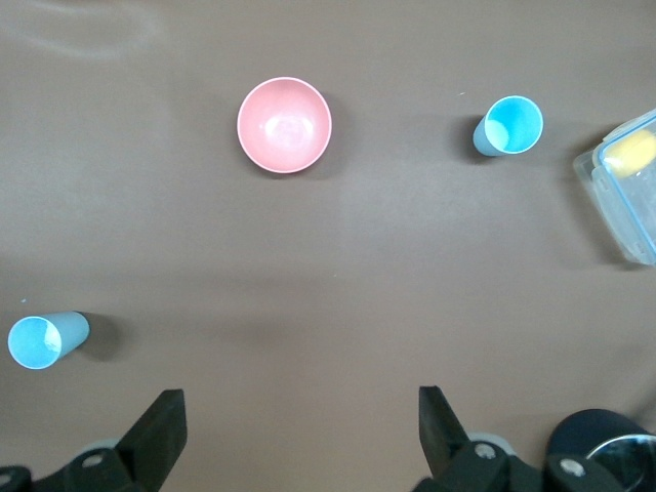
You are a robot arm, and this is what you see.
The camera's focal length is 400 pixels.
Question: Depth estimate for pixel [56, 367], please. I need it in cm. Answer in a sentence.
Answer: I'd say 64.3 cm.

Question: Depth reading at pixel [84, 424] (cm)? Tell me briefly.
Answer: About 64.9 cm.

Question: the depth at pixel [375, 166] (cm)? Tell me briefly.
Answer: Around 60.5 cm.

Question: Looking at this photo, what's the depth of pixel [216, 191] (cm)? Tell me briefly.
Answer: Roughly 61.4 cm from the viewpoint.

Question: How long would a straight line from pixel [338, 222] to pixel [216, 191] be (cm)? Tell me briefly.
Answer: Just about 19.5 cm.

